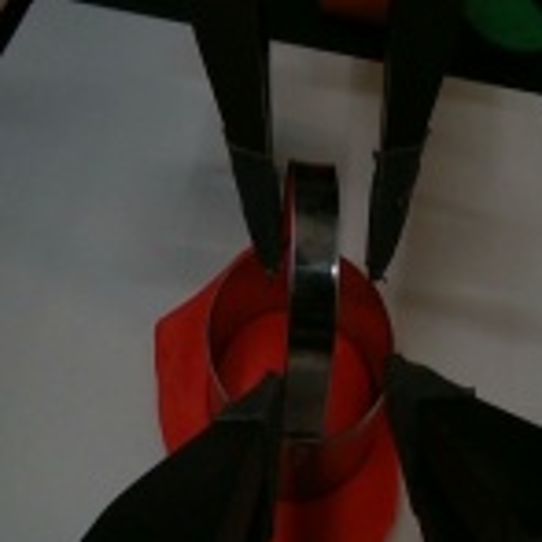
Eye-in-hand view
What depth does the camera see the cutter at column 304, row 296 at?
133 millimetres.
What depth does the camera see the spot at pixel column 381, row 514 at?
173 millimetres.
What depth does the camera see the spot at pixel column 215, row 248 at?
232 millimetres.
